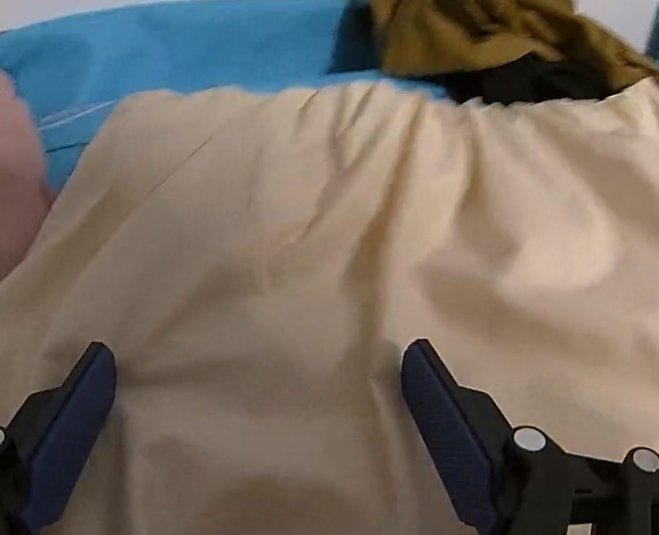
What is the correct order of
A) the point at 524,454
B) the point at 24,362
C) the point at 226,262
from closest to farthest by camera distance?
the point at 524,454 < the point at 24,362 < the point at 226,262

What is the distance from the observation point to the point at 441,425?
9.1 cm

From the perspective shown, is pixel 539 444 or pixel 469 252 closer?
pixel 539 444

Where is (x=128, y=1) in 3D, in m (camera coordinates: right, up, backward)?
(-0.145, 0.201, -0.272)

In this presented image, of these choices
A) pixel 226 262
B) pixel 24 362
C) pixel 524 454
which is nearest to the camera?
pixel 524 454

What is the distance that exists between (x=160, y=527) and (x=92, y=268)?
0.229 feet

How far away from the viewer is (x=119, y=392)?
0.101 m

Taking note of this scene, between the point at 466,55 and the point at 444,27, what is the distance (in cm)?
2.7

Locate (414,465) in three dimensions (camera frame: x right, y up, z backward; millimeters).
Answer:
(22, -48, -101)

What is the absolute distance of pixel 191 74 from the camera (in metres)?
0.307

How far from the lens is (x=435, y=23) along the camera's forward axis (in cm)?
30.4

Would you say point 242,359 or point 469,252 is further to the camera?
point 469,252

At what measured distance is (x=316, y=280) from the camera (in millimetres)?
128

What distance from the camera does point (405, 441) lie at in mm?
105

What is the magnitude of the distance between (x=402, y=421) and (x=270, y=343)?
0.039m

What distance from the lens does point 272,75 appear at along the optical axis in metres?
0.345

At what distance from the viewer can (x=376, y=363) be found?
0.380 feet

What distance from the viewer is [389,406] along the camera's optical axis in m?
0.110

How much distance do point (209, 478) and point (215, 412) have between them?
0.055ft

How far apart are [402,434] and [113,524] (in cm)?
7.1

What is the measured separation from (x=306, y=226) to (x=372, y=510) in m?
0.083

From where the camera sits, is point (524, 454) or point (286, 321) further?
point (286, 321)

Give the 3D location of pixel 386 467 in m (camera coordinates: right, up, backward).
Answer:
(0.015, -0.047, -0.100)
